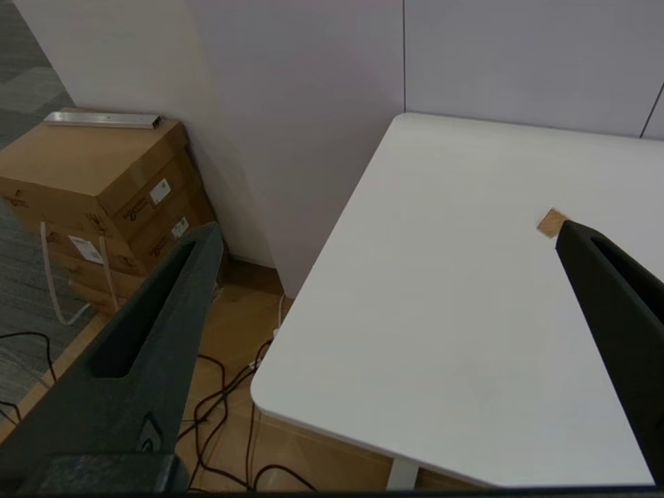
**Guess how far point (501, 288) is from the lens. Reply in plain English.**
Maybe 20.7 inches.

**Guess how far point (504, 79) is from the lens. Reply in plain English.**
Maybe 27.8 inches.

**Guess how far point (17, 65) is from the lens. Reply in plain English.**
Maybe 116.6 inches.

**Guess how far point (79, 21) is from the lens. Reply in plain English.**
Maybe 42.2 inches.

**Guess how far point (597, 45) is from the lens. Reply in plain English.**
Maybe 24.4 inches.

